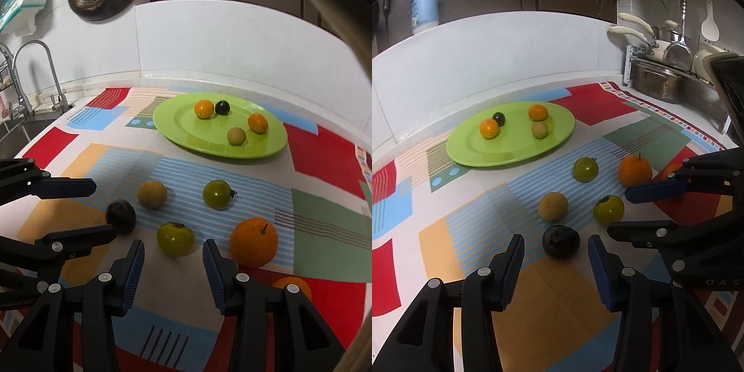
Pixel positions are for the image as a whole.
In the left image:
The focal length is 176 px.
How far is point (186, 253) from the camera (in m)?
0.142
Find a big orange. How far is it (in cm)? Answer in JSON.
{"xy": [253, 241], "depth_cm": 11.4}
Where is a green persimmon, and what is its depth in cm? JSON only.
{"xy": [176, 239], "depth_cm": 12.7}
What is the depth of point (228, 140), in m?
0.231
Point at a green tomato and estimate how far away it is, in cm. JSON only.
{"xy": [217, 195], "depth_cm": 15.4}
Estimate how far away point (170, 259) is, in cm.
14.0
